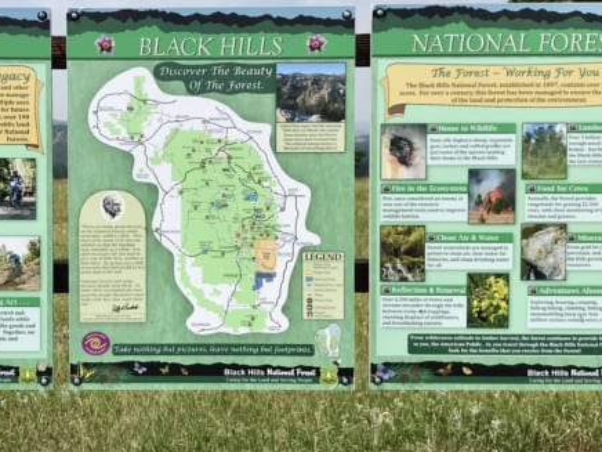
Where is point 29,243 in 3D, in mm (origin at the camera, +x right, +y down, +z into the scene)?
(-1048, 71, 3412)

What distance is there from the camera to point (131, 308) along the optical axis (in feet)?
11.5

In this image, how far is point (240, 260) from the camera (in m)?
3.54

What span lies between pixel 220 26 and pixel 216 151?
48 centimetres

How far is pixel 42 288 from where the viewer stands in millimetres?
3437

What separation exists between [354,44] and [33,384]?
1818 millimetres

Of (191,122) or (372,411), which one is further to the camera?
(372,411)

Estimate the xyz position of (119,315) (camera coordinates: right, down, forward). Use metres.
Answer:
(-0.71, 0.35, 3.49)

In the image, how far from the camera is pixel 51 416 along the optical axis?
5559mm

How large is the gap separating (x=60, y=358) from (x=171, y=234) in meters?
4.01

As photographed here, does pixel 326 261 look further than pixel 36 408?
No

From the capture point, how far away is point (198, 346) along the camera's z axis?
139 inches

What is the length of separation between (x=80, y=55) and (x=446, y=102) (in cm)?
143

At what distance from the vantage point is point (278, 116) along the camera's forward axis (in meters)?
3.52

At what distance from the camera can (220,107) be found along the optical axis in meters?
3.50

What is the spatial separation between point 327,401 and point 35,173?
9.73 ft

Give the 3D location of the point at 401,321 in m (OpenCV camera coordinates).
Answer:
(0.39, 0.37, 3.60)

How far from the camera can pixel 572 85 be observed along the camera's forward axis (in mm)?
3600

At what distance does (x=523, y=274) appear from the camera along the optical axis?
3632 mm

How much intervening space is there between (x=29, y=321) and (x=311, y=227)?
116 centimetres

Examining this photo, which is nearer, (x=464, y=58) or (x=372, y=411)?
(x=464, y=58)
